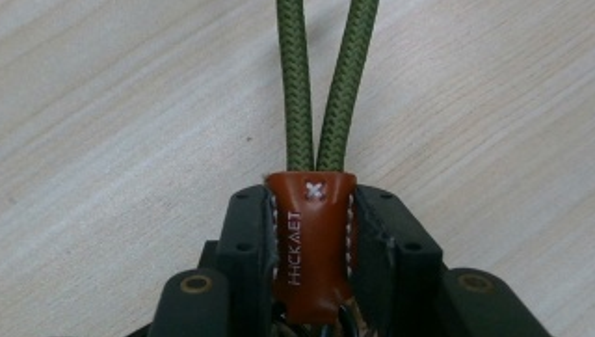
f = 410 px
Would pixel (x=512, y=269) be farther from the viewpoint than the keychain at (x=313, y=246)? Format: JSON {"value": true}
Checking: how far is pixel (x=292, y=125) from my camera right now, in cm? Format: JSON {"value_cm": 8.8}
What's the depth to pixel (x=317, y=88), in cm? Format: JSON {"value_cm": 13.4}
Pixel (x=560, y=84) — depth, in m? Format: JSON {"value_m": 0.139}
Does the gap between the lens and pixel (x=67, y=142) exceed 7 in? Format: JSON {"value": false}
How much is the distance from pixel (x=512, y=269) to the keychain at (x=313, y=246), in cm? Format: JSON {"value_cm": 7.8}
